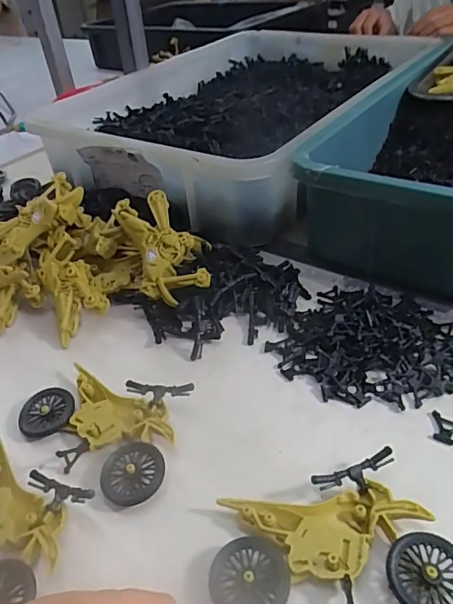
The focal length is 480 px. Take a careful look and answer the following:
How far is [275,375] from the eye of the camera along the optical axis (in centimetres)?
34.7

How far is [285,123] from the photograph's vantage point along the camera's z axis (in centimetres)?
55.9

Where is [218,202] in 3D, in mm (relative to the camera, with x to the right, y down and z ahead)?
(-8, -93, 451)

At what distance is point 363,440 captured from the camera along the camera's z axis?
0.986 ft

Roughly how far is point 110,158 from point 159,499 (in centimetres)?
35.6

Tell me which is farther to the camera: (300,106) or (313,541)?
(300,106)

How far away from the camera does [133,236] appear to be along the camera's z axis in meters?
0.398

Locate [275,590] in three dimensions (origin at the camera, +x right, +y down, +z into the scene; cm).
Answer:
(2.3, 13.5, 23.0)

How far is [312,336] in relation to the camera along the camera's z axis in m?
0.360

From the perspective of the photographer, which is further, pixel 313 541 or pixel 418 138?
pixel 418 138

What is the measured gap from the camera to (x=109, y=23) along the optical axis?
1.015 metres

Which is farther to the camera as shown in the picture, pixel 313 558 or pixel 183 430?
pixel 183 430

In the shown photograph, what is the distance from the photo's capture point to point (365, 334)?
0.347 m

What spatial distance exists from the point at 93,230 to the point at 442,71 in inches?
17.55

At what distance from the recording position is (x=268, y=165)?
40.9 cm

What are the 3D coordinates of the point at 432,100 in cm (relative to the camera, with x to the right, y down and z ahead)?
(22.7, -22.3, 53.4)

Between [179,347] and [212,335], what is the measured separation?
0.090 feet

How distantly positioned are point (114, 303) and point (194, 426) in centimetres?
15.4

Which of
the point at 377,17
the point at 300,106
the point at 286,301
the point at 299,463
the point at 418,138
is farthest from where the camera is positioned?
the point at 377,17

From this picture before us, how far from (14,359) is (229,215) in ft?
0.745

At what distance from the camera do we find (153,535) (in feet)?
0.869

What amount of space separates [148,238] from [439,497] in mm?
271

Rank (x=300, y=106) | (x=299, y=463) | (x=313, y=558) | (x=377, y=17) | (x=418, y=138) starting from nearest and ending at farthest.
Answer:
1. (x=313, y=558)
2. (x=299, y=463)
3. (x=418, y=138)
4. (x=300, y=106)
5. (x=377, y=17)
